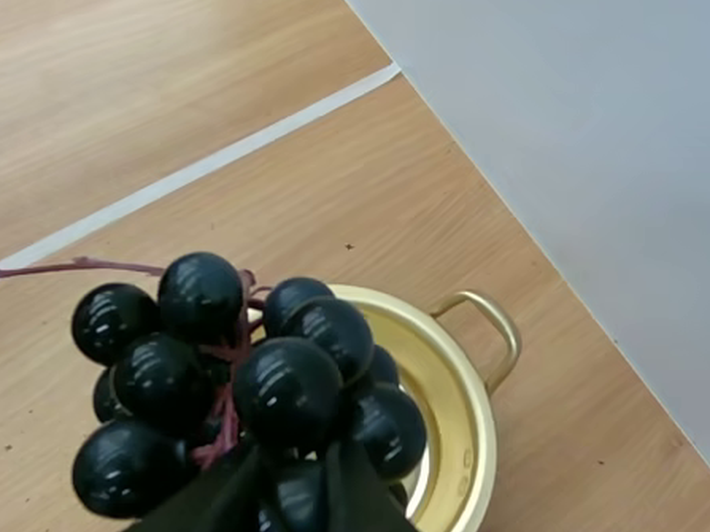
**Distance, the spot at pixel <707, 502> to the pot @ <469, 429>?**
about 7.5 in

**If I'm looking through this camera, how far away is the pot @ <469, 429>?**
about 12.5 in

**what is distance of the spot at pixel <707, 502> to the camera**
about 15.0 in

**What's the spatial distance between the spot at pixel <601, 313> and the spot at pixel <555, 497>?**
about 5.0 in

**camera to the spot at pixel <364, 256> distance pls**
about 16.8 in

